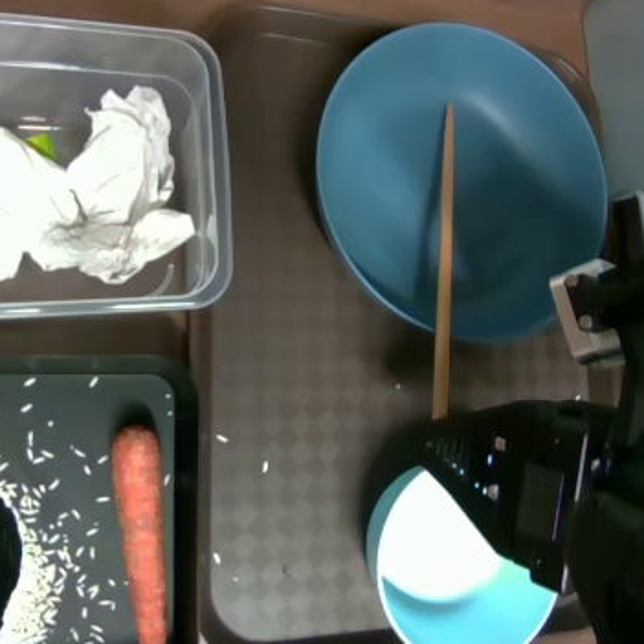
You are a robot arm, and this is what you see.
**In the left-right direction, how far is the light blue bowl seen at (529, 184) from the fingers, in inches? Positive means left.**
-6.9

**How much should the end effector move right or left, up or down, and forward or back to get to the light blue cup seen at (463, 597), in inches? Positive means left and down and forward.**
[-4.5, +10.3, +7.7]

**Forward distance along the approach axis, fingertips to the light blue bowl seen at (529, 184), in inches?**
13.9

